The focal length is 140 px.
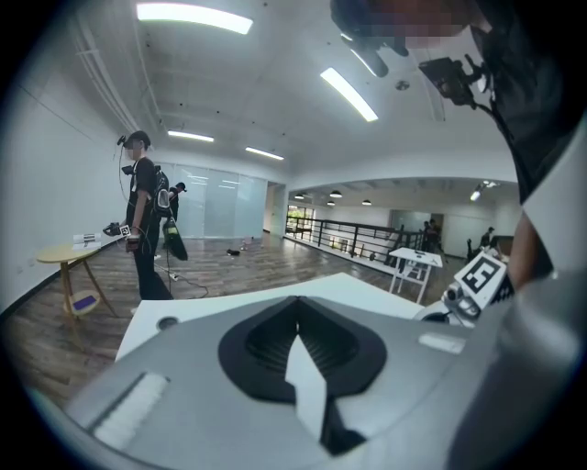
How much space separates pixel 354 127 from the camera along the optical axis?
284.5 cm

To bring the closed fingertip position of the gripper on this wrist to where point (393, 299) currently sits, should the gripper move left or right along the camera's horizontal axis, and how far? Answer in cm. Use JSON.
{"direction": "right", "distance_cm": 39.9}

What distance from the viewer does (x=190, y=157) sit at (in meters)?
3.296

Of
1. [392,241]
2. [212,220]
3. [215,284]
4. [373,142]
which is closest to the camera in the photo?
[215,284]

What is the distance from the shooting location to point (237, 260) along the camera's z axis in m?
2.621

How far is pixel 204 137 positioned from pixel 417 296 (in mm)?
5355

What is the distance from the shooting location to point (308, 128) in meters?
3.324

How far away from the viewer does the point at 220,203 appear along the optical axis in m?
4.081

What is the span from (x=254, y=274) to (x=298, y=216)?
351.0 centimetres

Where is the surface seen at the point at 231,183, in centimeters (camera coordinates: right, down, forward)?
(-202.9, -160.7, 417.6)

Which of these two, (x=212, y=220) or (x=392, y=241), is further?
(x=212, y=220)

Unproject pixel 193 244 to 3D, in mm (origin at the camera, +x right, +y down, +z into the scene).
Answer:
(-2566, 309, 3133)

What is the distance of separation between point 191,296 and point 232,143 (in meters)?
4.552

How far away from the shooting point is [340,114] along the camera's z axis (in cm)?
253.2

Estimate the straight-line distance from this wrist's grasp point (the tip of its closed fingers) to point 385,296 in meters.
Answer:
0.580

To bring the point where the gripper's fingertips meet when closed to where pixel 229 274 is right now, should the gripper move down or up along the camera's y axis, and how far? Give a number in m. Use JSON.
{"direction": "down", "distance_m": 0.593}

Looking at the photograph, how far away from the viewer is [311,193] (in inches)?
203.21

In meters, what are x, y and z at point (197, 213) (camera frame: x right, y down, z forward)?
(-2.911, -0.579, 3.715)

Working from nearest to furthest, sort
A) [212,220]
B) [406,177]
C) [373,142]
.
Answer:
[406,177], [373,142], [212,220]

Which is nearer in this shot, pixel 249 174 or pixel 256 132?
pixel 256 132

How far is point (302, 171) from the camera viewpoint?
4.827 metres

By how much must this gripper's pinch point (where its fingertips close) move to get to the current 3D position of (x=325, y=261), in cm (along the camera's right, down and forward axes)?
(71.8, 61.9, 309.3)

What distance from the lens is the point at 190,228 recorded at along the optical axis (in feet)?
11.934

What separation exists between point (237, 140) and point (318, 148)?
2720 millimetres

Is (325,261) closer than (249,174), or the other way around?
(325,261)

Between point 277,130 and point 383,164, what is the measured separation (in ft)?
9.893

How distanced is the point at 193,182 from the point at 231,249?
2411 millimetres
